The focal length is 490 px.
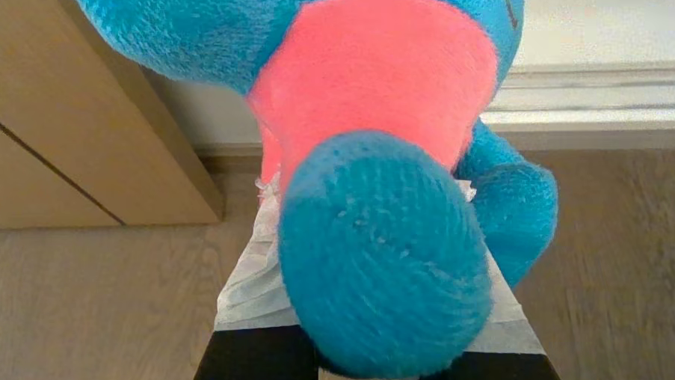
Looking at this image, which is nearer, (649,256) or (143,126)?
(143,126)

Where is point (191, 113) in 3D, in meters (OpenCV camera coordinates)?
(-0.202, -0.105, 0.659)

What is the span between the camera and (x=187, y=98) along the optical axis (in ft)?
2.057

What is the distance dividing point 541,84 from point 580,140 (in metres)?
0.105

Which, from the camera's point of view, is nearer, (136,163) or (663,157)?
(136,163)

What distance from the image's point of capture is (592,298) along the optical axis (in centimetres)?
68.9

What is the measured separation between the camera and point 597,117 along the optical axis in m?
0.732

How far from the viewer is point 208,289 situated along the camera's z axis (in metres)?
0.709

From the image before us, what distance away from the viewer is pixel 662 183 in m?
0.755

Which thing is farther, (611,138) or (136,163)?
(611,138)

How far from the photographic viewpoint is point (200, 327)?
0.687m

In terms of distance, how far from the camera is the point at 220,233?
747 millimetres

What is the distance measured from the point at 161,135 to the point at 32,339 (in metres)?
0.423

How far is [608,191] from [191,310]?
64.7 cm

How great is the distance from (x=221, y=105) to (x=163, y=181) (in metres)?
0.132

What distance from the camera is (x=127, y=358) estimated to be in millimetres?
673

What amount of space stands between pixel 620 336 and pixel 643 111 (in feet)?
1.071

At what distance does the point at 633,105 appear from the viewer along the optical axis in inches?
28.94

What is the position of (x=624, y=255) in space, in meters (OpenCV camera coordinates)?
(0.408, 0.093, 0.712)

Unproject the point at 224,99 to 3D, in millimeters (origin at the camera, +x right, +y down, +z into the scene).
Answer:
(-150, -120, 634)

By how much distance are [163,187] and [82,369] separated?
30.0 centimetres
